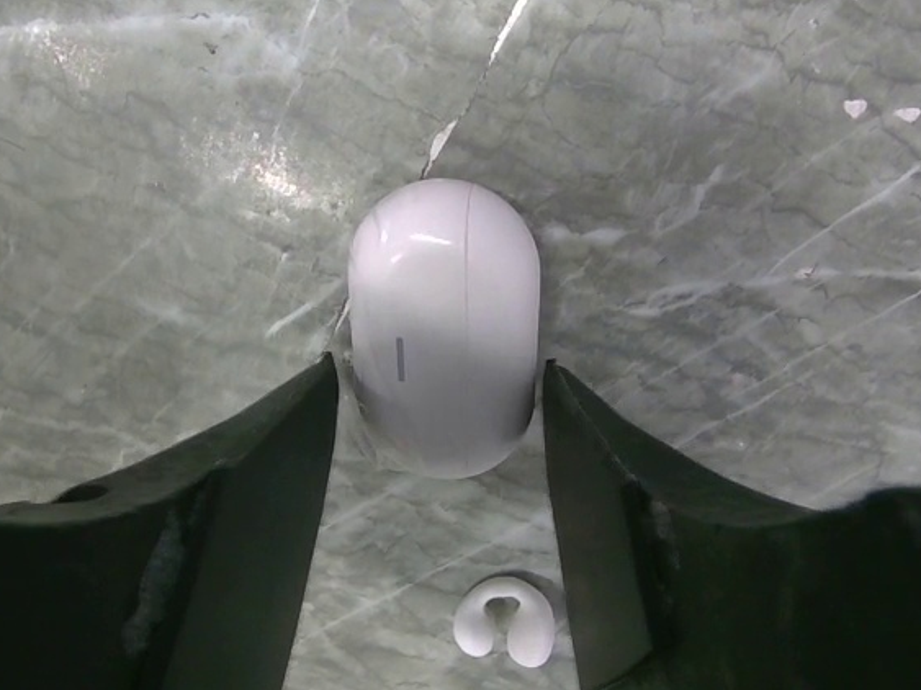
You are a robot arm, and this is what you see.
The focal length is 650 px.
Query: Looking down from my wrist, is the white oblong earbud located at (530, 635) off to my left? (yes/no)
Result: no
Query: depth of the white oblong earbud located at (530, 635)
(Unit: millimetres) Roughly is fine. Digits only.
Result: 172
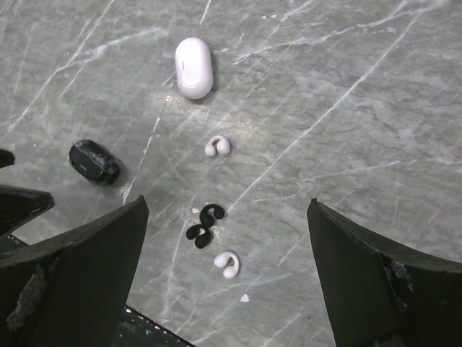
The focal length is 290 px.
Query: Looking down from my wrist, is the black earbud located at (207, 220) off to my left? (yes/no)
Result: yes
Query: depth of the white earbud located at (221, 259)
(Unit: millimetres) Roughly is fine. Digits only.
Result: 293
